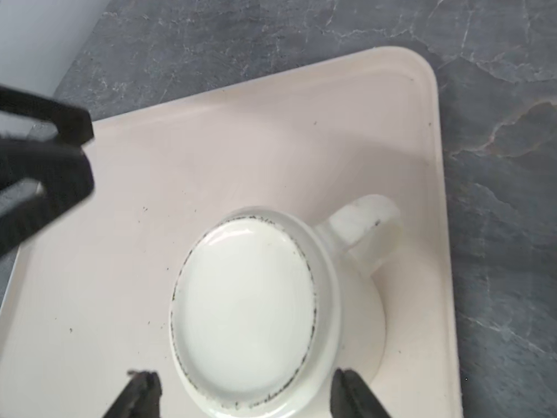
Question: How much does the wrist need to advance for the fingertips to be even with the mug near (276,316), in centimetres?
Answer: 4.2 cm.

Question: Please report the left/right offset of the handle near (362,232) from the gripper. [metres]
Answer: Right 0.051 m.

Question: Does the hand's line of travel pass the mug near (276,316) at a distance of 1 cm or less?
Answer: No.

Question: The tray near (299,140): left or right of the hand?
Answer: Right.

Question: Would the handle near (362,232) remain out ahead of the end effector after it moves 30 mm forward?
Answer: Yes.

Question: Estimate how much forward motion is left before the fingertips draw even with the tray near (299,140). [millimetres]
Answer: 183 mm.

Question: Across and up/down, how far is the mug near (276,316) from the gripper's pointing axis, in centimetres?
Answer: Right 1.4 cm, then down 2.0 cm.

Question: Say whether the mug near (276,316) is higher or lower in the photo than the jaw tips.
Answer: Higher.

